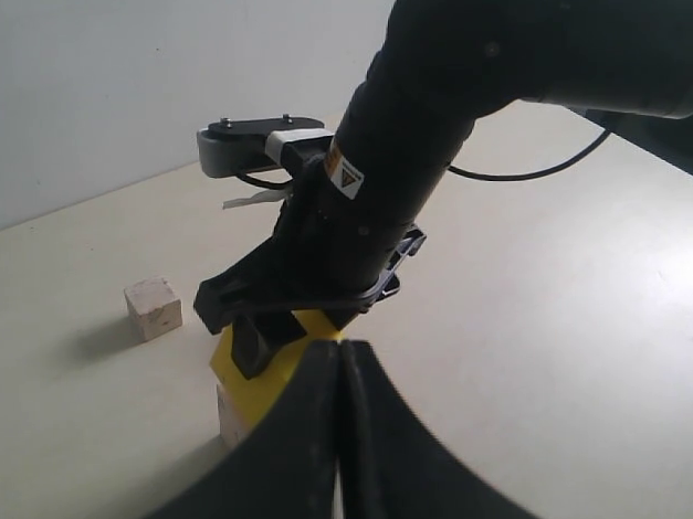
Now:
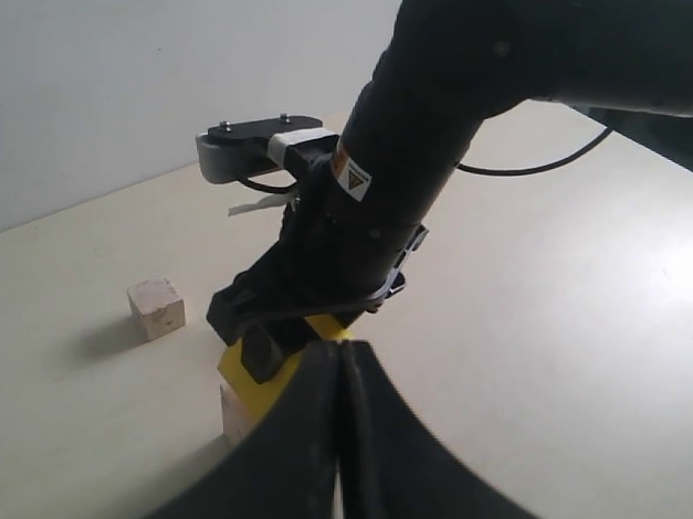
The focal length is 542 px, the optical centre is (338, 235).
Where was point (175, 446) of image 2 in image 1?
[171, 447]
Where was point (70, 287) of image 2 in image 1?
[66, 287]
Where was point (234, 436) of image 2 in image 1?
[231, 438]
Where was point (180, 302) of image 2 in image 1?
[177, 302]
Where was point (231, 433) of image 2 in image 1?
[227, 434]
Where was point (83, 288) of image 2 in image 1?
[80, 288]
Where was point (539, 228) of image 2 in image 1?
[537, 229]
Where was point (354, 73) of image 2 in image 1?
[352, 74]
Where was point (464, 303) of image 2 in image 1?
[462, 304]
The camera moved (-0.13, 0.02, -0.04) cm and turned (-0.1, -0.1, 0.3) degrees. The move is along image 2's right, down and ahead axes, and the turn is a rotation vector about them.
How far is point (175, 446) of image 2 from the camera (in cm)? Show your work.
In image 1: (171, 447)
Lens distortion: small
Corrected for the turn = (171, 447) rotated by (0.1, 0.1, -0.3) degrees = (173, 447)
Shift in x = 173 - 175 = -2 px, too small to triangulate
Depth: about 45.6 cm
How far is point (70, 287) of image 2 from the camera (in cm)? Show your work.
In image 1: (66, 287)
Lens distortion: small
Corrected for the turn = (66, 287) rotated by (0.1, 0.1, -0.3) degrees = (68, 287)
Shift in x = 68 - 70 = -2 px, too small to triangulate
Depth: about 56.5 cm
